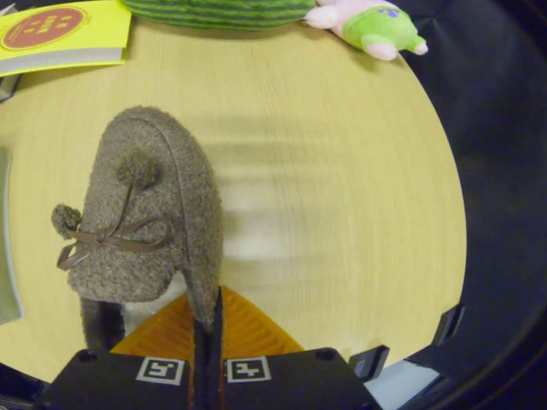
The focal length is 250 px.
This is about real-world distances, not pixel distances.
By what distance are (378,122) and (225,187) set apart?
245 millimetres

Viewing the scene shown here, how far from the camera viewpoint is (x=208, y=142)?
0.252m

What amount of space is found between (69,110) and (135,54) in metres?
0.136

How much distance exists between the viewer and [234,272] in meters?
0.227

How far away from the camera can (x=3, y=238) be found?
0.546ft

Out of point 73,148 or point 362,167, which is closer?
point 73,148

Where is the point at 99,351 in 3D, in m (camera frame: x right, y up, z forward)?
(-0.056, -0.064, 0.057)

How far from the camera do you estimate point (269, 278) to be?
9.26 inches

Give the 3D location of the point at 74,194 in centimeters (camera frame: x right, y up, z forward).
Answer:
(-20.5, 1.0, 20.0)

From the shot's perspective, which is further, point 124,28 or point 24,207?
point 124,28

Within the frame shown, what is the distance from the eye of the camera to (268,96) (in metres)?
0.281

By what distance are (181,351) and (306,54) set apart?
408 millimetres

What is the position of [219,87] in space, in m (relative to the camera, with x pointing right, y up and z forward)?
(-0.058, 0.165, 0.268)

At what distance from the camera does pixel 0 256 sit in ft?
0.512

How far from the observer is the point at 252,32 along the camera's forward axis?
294mm

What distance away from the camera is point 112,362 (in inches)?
2.12

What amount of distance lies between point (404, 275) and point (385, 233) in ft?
0.250

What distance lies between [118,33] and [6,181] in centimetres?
28.2

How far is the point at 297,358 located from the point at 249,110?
0.276 meters

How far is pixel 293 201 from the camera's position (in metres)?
0.262
